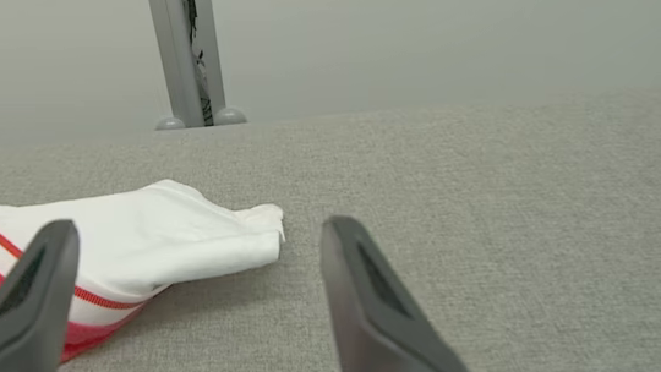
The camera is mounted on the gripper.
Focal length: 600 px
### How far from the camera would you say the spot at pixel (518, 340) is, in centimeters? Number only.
24.2

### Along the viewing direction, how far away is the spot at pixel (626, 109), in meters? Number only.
0.422

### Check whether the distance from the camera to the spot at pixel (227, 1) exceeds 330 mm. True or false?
True

